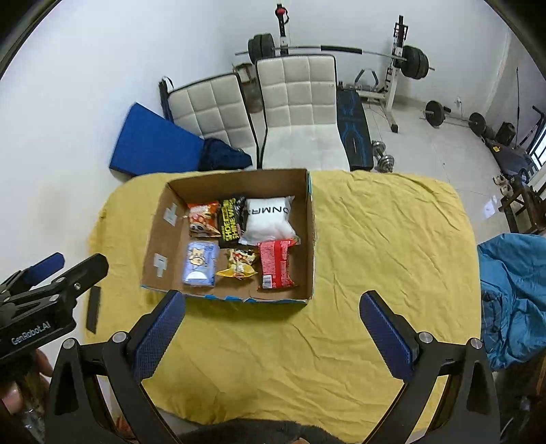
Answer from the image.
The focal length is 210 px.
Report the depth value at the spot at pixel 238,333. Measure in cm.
40.0 cm.
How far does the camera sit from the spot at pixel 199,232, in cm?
Roughly 47.5 cm.
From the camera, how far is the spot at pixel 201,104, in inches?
Roughly 33.3 in from the viewpoint.
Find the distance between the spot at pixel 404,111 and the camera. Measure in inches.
66.2 in, roughly.
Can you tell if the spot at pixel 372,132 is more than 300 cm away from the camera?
no
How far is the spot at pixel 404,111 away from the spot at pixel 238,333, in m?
2.522 m or so.
